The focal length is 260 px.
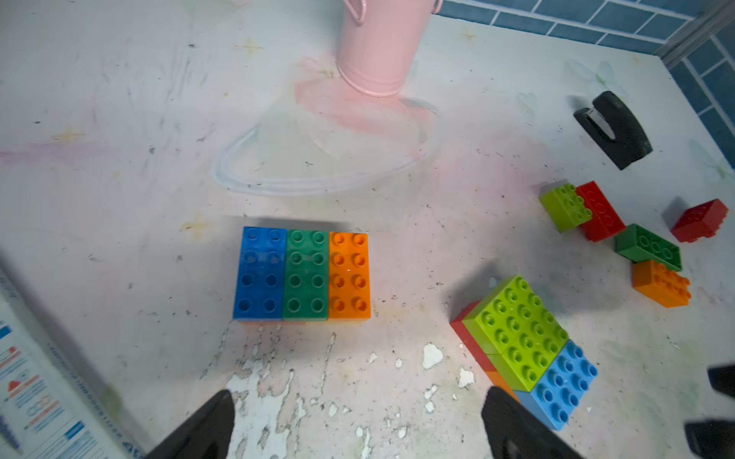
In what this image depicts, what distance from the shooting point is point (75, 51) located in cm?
25.9

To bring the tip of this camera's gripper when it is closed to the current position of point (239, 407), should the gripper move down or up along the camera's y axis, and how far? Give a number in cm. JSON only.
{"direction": "down", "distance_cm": 6.0}

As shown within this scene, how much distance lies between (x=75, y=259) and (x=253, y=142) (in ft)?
0.548

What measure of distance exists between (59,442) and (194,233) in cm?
14.4

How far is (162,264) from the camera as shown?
21.0 cm

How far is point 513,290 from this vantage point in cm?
21.8

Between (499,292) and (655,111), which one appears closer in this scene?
(499,292)

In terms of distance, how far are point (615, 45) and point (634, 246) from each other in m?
0.480

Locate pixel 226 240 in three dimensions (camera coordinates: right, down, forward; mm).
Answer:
(-117, -4, 226)

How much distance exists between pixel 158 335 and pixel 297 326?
0.335ft

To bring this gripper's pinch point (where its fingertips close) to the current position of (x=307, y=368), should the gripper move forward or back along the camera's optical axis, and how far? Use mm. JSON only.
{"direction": "forward", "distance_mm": 111}

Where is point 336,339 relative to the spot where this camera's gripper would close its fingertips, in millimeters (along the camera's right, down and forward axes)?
(-19, 24, 122)

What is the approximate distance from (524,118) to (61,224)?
523 mm

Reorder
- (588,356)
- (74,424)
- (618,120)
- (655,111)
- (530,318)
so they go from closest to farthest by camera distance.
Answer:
(74,424)
(530,318)
(588,356)
(618,120)
(655,111)

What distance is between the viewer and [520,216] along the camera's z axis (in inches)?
11.97

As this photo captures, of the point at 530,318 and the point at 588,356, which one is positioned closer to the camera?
the point at 530,318

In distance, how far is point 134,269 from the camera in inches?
8.08

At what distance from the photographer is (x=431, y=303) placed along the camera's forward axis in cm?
24.4

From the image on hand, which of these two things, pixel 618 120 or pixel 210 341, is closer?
pixel 210 341

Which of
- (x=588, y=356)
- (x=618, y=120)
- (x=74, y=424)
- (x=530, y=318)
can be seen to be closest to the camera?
(x=74, y=424)

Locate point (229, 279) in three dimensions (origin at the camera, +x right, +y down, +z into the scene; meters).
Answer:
(-0.108, 0.027, 0.216)

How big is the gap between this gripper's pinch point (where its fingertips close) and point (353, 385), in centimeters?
12.6

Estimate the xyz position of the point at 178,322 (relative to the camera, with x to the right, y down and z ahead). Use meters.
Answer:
(-0.140, 0.055, 0.199)

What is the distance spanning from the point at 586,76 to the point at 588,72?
0.052ft

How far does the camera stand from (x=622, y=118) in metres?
0.346

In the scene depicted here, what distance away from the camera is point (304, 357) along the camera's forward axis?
208 mm

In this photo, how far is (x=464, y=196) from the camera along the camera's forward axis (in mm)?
296
